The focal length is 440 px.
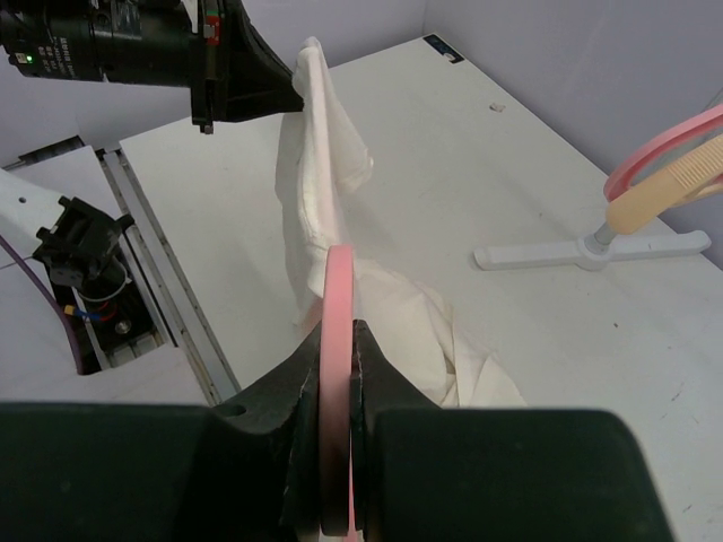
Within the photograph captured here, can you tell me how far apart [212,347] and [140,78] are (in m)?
0.366

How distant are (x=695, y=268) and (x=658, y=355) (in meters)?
0.181

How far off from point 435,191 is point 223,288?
0.373 meters

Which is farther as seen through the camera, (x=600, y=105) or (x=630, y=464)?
(x=600, y=105)

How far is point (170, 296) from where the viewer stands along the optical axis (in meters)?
0.626

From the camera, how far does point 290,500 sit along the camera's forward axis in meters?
0.072

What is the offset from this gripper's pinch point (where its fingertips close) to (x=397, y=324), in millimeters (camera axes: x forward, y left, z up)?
(454, -54, -47)

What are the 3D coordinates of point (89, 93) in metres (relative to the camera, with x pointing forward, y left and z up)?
(0.718, 0.447, 0.303)

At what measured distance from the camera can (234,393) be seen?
553 mm

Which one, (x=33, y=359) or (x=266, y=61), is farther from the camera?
(x=33, y=359)

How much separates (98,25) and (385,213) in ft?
1.572

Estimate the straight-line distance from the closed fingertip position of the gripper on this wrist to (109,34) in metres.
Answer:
0.268

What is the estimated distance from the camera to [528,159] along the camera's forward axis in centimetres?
78.3

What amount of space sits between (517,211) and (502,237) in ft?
0.210

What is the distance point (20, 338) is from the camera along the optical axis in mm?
578

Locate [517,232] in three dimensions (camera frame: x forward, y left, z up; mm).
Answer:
(698, -247, 72)

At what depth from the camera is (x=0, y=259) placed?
63.6 centimetres

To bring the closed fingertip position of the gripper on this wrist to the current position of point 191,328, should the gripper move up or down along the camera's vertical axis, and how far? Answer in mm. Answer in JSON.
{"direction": "down", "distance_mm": 52}

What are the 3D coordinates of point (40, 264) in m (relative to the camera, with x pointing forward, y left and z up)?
(0.635, 0.467, 0.019)

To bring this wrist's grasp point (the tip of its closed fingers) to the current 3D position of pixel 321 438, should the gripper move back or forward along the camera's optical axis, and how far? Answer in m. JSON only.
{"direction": "back", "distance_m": 0.055}

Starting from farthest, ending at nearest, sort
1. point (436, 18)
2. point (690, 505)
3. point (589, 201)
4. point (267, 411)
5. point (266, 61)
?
point (436, 18) > point (589, 201) > point (690, 505) > point (266, 61) > point (267, 411)

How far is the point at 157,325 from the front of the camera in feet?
1.942

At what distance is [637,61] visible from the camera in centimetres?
66.2

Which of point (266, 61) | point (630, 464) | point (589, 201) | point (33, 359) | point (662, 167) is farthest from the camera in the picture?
point (589, 201)

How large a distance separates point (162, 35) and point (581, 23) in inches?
27.07

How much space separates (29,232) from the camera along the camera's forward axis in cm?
47.1

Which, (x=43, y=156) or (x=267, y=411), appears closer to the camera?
(x=267, y=411)
